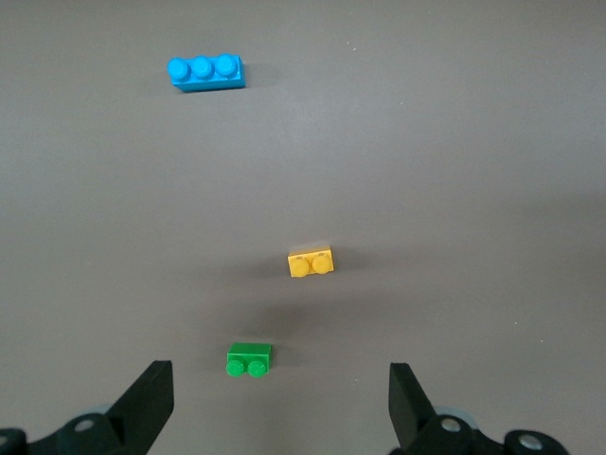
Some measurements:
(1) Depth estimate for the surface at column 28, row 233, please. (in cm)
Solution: Estimated at 56.0 cm.
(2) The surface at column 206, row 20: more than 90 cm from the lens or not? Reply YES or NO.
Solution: NO
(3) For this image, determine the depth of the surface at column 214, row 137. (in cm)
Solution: 53.8 cm.
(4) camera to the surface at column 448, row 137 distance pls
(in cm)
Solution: Approximately 53.5 cm.
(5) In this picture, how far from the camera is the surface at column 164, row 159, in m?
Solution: About 0.543 m from the camera.
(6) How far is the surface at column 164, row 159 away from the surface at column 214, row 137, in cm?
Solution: About 8.2 cm apart.
